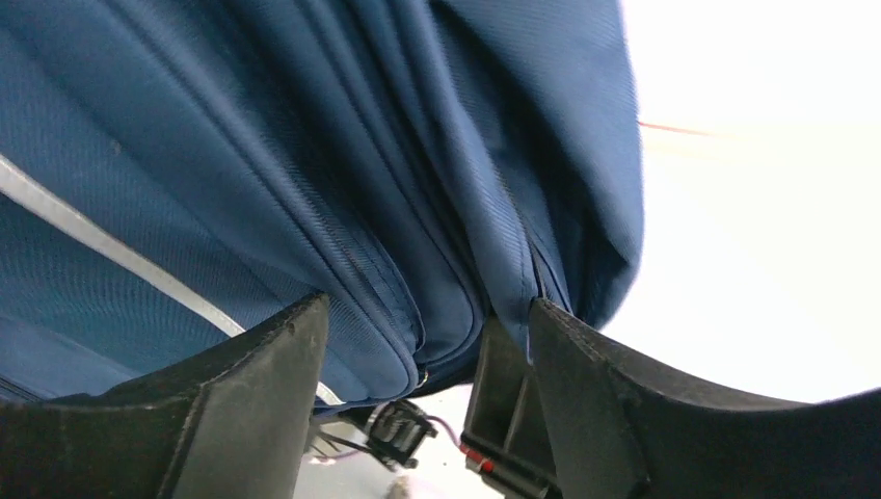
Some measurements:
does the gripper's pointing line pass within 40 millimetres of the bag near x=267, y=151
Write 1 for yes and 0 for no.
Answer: 0
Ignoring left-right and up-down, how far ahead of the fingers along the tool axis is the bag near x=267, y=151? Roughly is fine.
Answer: 17 millimetres.
